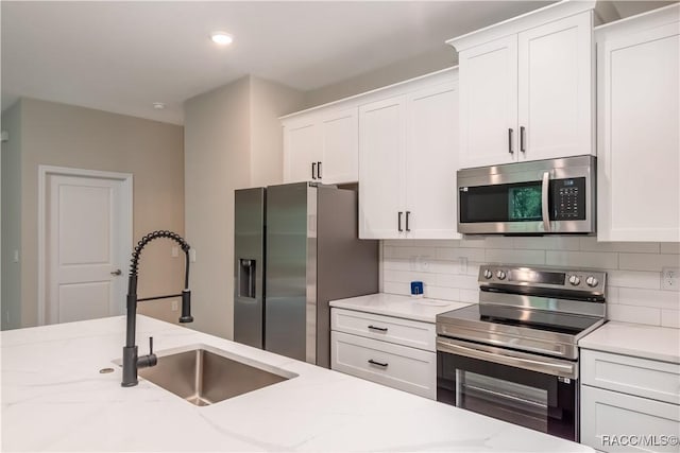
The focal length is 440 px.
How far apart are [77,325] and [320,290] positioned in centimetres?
137

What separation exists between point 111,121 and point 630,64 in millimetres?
4656

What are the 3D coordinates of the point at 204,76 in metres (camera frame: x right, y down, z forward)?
(-1.11, -1.23, 3.58)

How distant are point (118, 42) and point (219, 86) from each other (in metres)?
0.97

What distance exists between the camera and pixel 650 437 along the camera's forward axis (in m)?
1.70

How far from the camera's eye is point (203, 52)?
308 cm

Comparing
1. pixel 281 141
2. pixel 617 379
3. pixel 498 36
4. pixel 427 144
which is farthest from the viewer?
pixel 281 141

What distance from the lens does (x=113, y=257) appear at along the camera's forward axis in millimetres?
4840

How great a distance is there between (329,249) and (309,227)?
0.23 m

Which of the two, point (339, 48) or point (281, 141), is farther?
point (281, 141)

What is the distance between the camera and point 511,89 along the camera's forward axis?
2268mm

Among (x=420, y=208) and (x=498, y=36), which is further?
(x=420, y=208)

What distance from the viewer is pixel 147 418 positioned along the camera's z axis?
3.68 feet

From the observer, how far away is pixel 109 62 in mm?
3279

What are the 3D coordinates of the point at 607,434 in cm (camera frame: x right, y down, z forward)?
(109, 85, 178)

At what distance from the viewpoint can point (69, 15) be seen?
256 cm

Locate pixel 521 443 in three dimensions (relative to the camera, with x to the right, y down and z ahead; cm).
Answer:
(41, 49, 97)

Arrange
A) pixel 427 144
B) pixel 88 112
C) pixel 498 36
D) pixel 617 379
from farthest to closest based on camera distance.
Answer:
pixel 88 112
pixel 427 144
pixel 498 36
pixel 617 379

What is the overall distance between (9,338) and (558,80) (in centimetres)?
280

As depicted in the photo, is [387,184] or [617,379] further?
[387,184]

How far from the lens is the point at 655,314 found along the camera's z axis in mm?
2127

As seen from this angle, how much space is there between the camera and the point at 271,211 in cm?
302

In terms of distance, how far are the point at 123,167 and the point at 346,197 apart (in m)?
3.00
